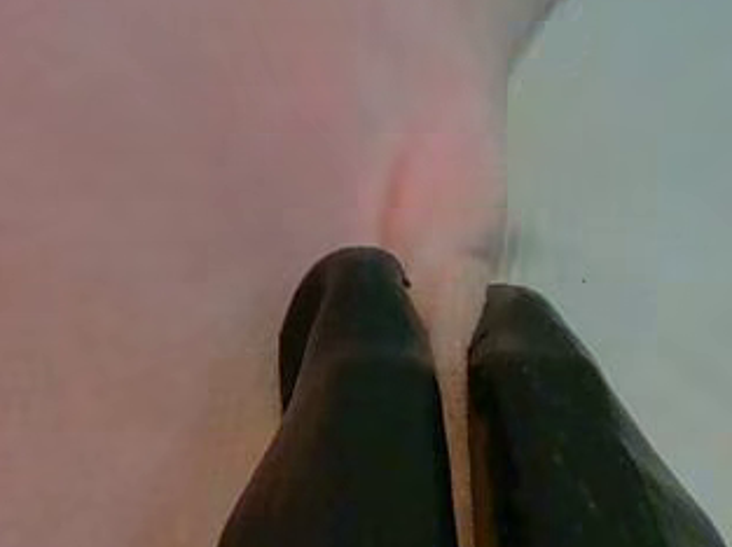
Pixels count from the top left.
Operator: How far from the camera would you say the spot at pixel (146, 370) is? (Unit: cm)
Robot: 9.6 centimeters
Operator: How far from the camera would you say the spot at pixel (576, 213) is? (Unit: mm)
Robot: 449 millimeters
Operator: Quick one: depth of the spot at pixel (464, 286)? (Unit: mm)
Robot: 96 millimeters
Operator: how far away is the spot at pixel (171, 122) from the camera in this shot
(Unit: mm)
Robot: 113 millimeters
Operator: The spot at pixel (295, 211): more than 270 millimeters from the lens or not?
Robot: no
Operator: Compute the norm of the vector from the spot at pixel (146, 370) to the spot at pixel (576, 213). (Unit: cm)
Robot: 37.5 centimeters
